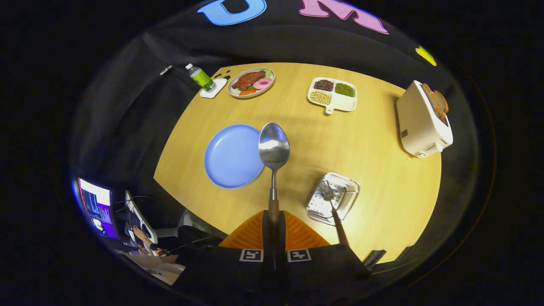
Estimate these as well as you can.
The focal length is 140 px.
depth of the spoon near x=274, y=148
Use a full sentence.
Along the camera's viewing axis, the spoon near x=274, y=148 is 16.4 cm out.

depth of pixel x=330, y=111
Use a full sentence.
Along the camera's viewing axis, pixel x=330, y=111 is 35.8 cm out.

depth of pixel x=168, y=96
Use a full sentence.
Along the camera's viewing axis, pixel x=168, y=96 is 67.5 cm out.

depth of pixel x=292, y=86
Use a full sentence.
Along the camera's viewing axis, pixel x=292, y=86 is 44.4 cm out.

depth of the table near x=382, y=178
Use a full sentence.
Along the camera's viewing axis, the table near x=382, y=178 is 28.1 cm out.

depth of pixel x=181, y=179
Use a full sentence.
Along the camera's viewing axis, pixel x=181, y=179 is 42.7 cm out.

